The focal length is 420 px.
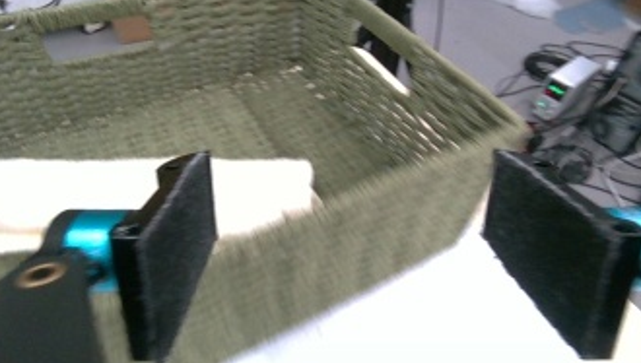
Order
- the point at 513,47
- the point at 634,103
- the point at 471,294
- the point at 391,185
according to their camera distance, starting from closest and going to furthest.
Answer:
the point at 391,185, the point at 471,294, the point at 634,103, the point at 513,47

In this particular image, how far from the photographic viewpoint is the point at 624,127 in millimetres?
1288

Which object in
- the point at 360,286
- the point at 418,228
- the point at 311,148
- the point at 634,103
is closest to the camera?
the point at 418,228

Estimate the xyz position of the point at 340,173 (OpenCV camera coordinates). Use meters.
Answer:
(0.017, -0.007, 0.350)

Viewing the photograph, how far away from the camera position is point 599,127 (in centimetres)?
134.9

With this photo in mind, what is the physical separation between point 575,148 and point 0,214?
142.4cm

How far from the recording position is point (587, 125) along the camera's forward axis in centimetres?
135.8

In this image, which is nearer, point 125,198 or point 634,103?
point 125,198

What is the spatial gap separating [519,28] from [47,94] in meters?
2.01

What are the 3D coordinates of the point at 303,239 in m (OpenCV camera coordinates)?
(-0.008, 0.026, 0.192)

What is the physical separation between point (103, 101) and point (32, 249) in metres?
0.15

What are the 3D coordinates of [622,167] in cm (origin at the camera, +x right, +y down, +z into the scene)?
(92.1, -4.2, 130.9)

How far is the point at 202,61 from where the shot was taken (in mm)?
389

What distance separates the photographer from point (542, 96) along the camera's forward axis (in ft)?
4.57

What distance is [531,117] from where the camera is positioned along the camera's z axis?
146.6 cm

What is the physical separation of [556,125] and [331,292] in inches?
54.42

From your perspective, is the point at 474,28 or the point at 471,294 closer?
the point at 471,294

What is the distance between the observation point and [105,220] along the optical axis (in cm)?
7.4

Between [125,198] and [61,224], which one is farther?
[125,198]

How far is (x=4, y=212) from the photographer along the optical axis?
0.884 feet

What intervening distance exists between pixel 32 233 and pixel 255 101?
216 mm

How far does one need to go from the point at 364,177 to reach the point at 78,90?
25.3 cm

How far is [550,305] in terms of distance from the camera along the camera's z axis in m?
0.09
